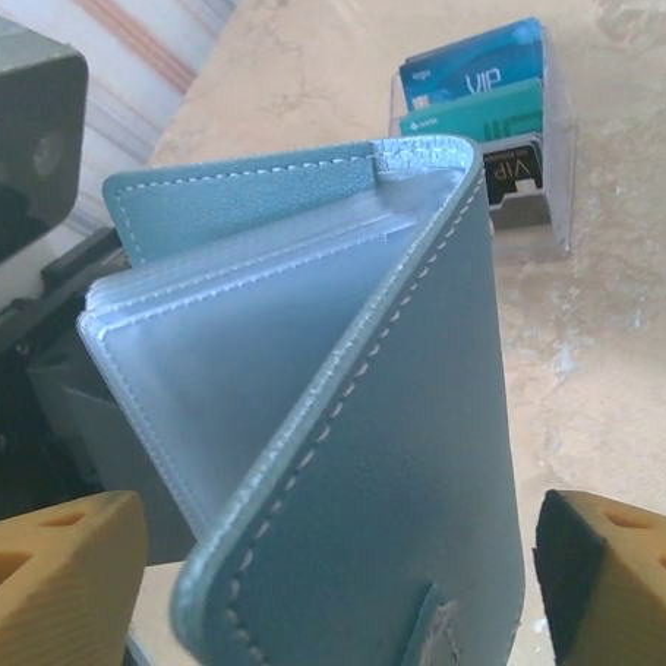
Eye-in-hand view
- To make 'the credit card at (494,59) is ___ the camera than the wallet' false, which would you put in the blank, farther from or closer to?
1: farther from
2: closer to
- 2
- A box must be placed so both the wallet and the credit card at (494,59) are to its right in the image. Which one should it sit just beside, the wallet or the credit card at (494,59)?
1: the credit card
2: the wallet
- 2
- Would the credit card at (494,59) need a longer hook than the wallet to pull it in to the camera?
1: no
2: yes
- 2
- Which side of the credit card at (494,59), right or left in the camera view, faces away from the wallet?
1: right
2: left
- 1
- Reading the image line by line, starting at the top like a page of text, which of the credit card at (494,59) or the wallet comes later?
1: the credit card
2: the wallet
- 2
